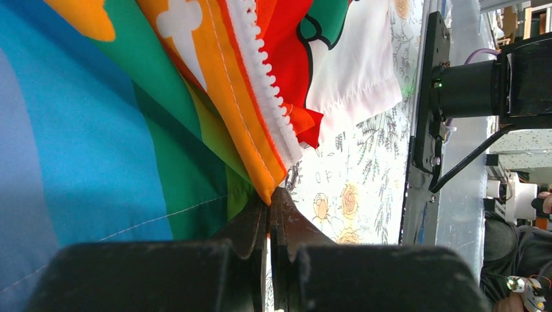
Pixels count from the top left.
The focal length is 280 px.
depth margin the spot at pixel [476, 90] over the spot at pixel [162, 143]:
0.195 m
